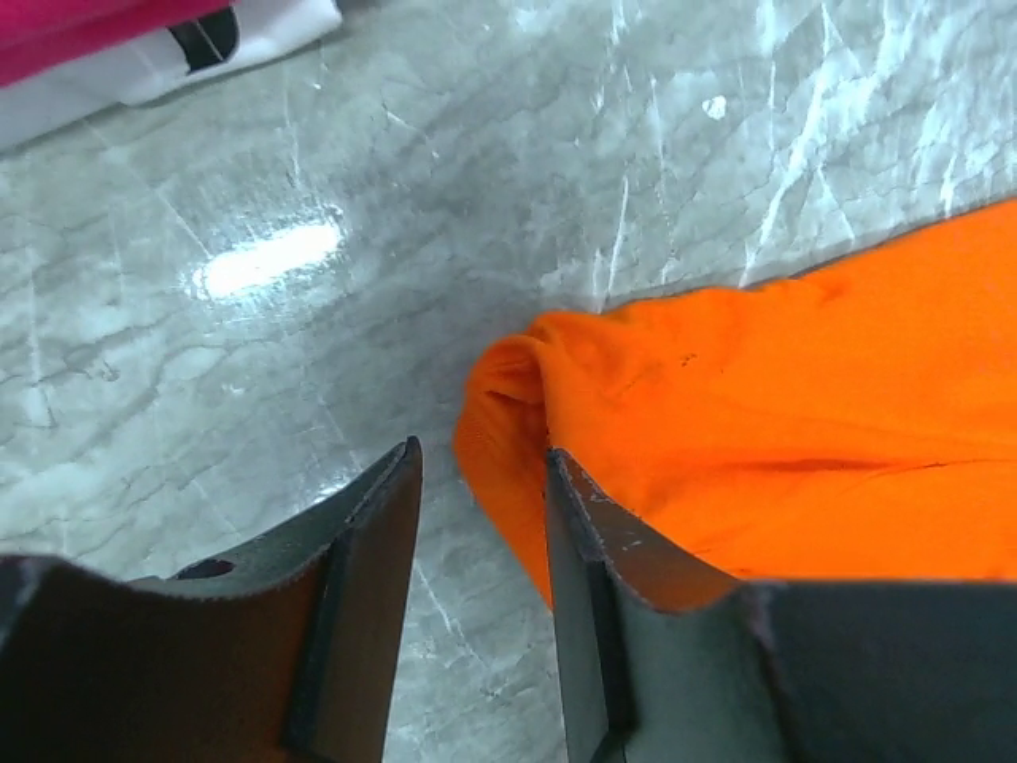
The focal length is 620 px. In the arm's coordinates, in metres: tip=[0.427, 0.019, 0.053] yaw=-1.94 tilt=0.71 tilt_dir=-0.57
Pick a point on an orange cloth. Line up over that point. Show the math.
Orange cloth: at (814, 425)
Where the gripper would land: (466, 422)
Gap right in the picture ≈ 0.112 m
Gap up in the picture ≈ -0.004 m
Picture right, in the arm's axes = (cos(yaw), sin(yaw)) = (cos(-1.94), sin(-1.94)) = (-0.361, -0.933)
Picture up, in the arm's axes = (-sin(yaw), cos(yaw)) = (0.933, -0.361)
Move = gap right * picture right + gap up * picture up = 0.112 * (-0.361, -0.933) + (-0.004) * (0.933, -0.361) = (-0.044, -0.103) m
New position = tip + move = (0.427, 0.019) + (-0.044, -0.103) = (0.383, -0.084) m
Distance to move = sqrt((-0.044)^2 + (-0.103)^2) = 0.112 m
Lined up to begin with (within 0.02 m)? 0.112 >= 0.02, so no
